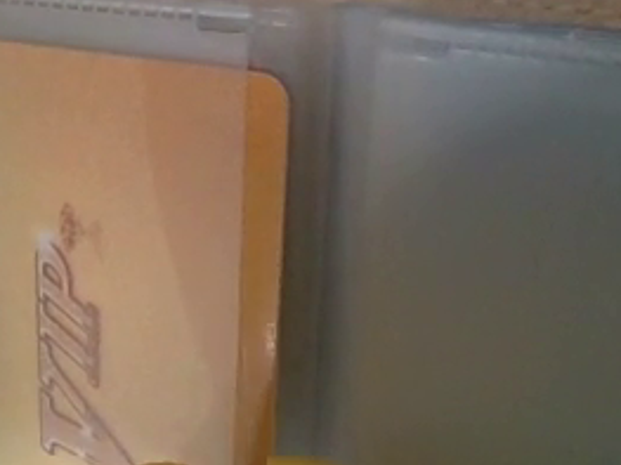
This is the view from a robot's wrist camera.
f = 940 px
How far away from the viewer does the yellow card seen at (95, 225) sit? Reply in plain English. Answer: Roughly 10.3cm from the viewpoint.
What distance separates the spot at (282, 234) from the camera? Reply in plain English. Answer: Maybe 9.5cm.
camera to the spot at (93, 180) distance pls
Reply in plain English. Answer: The spot at (93, 180) sits about 10.2cm away.
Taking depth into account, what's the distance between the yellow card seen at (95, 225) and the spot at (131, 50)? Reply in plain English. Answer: It's about 2.0cm.
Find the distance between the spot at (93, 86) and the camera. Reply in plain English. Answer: Depth: 10.0cm.
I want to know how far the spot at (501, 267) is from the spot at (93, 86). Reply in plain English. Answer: roughly 4.7cm
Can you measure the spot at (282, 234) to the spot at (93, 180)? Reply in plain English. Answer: About 2.3cm apart.
